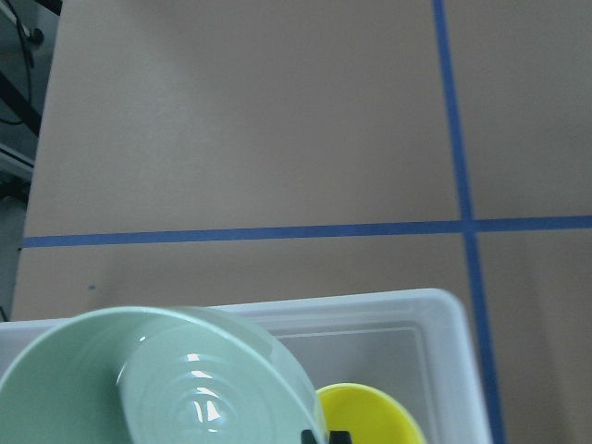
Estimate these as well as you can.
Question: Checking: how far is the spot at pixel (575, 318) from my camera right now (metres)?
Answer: 0.304 metres

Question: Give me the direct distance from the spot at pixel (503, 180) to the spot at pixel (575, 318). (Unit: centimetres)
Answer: 11.3 centimetres

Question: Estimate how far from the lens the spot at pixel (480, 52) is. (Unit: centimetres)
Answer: 37.2 centimetres

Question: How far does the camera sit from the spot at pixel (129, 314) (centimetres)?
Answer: 18.1 centimetres

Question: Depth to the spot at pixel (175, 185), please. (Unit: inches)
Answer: 15.3 inches

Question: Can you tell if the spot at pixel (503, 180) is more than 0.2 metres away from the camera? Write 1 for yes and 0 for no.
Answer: 1

